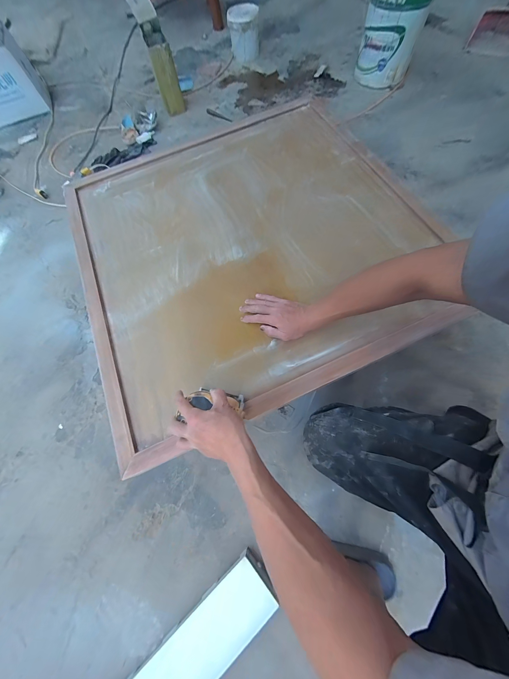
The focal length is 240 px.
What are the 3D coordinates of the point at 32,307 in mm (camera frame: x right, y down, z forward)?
(-864, -124, 928)

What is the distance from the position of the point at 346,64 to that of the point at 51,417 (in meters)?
2.14

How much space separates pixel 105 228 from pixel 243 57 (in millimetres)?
1567

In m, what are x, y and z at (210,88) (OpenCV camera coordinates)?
(-0.256, -1.453, 1.380)

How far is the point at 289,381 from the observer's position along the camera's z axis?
21.23 inches

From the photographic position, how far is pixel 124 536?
0.65 metres

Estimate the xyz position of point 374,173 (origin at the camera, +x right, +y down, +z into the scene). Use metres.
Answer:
(0.363, -0.498, 0.719)

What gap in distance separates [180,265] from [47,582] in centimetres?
90.3

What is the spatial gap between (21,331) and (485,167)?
1.96 meters

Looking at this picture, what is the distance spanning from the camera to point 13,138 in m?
1.33

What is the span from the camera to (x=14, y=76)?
1.22 metres

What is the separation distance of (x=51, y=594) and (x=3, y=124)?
209.2 centimetres

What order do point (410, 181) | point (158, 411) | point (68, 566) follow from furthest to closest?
point (410, 181)
point (68, 566)
point (158, 411)

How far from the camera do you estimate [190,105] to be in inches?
50.17

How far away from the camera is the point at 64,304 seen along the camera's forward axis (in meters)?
0.93

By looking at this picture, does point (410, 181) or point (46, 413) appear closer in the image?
point (46, 413)

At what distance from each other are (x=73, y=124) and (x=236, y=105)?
892 millimetres

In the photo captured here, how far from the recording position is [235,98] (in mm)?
1293

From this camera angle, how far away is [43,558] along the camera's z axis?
2.120 ft

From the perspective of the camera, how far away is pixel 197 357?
1.931 ft

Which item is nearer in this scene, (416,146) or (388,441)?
(388,441)

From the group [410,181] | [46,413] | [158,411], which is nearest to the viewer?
[158,411]

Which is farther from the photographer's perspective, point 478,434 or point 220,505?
point 220,505
